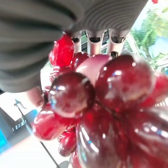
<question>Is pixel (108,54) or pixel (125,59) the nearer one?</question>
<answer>pixel (125,59)</answer>
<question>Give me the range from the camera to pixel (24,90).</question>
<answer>74 millimetres</answer>
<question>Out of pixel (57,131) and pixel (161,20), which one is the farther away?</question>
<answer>pixel (161,20)</answer>
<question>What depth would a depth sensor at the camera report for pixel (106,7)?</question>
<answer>73 millimetres</answer>
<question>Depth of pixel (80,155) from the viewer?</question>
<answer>62 millimetres</answer>
